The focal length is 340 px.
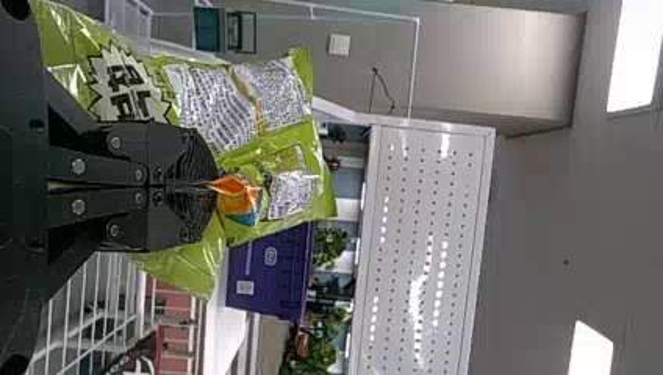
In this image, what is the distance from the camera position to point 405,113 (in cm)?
216.7

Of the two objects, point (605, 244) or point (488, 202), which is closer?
point (605, 244)

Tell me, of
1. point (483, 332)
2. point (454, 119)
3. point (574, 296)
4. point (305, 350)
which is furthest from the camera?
point (305, 350)

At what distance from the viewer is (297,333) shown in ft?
30.928

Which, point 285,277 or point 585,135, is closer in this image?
point 285,277

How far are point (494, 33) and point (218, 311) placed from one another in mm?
2232

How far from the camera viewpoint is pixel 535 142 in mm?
2512

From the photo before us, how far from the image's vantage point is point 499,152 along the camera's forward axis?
119.71 inches

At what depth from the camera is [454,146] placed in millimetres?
524

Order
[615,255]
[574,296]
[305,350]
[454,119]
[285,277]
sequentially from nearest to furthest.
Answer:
1. [285,277]
2. [615,255]
3. [574,296]
4. [454,119]
5. [305,350]

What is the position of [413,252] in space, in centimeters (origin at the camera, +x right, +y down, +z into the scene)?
(12.9, 10.5, 53.4)

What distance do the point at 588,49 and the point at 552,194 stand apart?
0.931 metres

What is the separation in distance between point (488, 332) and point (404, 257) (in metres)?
2.978

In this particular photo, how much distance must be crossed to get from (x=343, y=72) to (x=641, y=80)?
157.1 centimetres

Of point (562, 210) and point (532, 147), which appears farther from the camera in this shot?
point (532, 147)

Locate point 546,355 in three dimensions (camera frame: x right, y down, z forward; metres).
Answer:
(1.390, 1.098, 2.168)

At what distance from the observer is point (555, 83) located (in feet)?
6.988

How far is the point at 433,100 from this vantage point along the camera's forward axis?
215.0 centimetres

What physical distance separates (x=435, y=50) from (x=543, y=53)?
2.246 feet

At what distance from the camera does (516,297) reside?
257.5 cm

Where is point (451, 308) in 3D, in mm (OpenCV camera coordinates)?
(192, 197, 542)

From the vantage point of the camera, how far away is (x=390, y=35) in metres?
2.142

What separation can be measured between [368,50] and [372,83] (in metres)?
0.209
